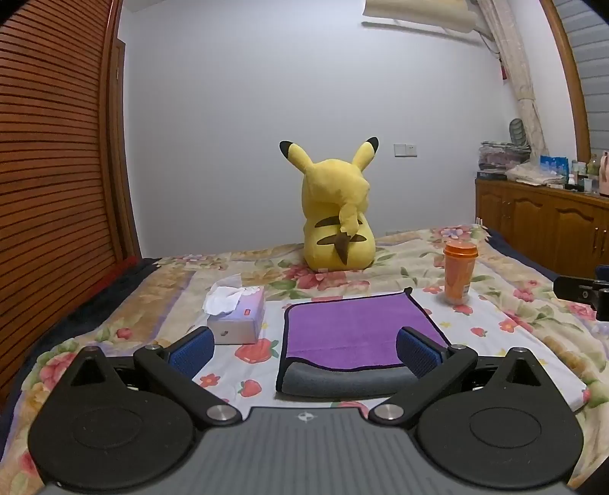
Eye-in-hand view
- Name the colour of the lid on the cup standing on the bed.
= The cup's lid is orange.
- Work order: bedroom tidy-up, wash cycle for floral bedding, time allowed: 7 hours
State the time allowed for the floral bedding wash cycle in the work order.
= The time allowed is 7 hours.
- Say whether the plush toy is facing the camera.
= No, the plush toy has its back to the camera.
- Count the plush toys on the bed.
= One plush toy.
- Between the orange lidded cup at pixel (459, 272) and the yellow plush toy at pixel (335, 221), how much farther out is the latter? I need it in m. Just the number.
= 0.310
